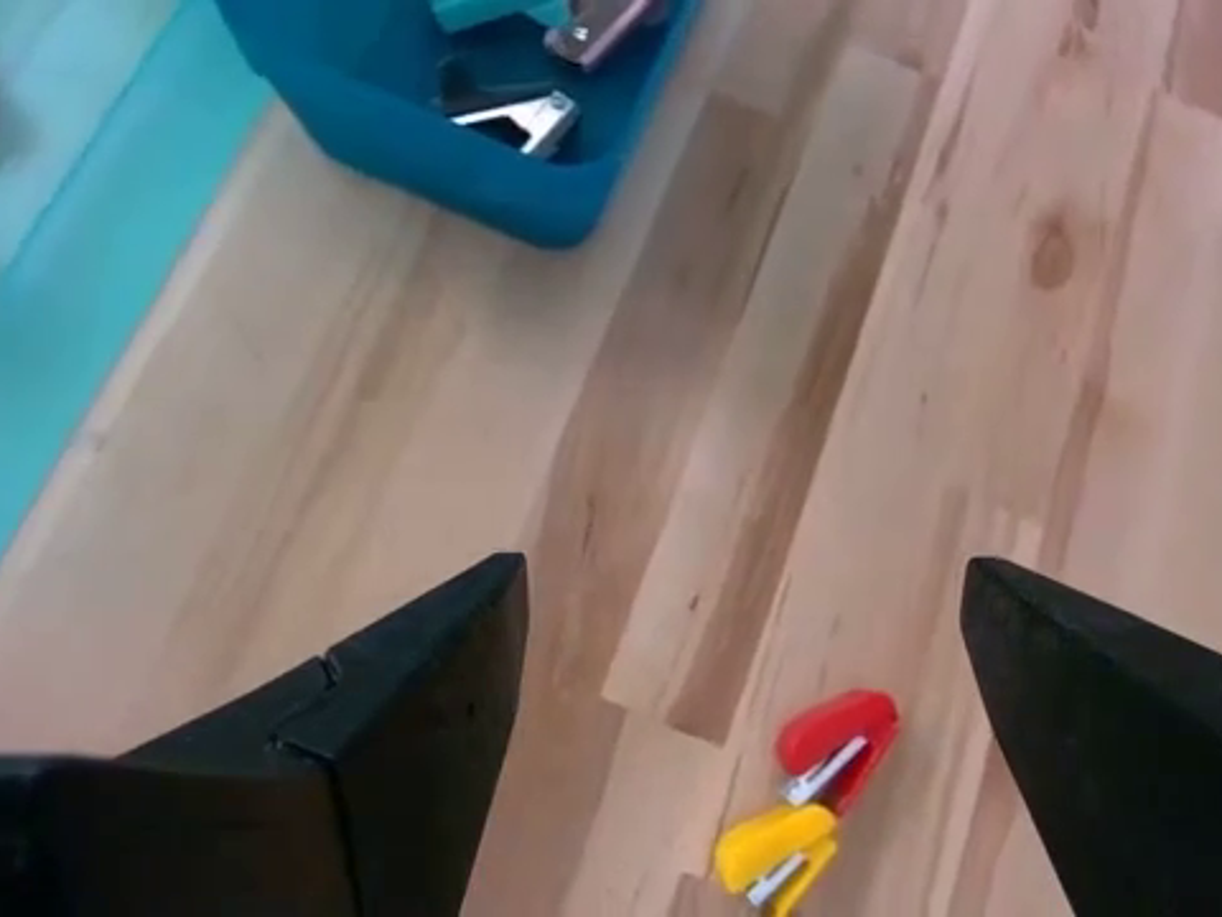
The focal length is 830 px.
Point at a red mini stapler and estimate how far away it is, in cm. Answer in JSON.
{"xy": [836, 739], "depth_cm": 26.4}
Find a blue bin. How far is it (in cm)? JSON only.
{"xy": [350, 85], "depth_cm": 23.3}
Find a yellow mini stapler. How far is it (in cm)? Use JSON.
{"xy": [775, 852], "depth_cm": 25.1}
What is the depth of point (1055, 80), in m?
0.354
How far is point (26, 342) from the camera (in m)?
0.225
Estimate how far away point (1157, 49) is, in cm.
36.7
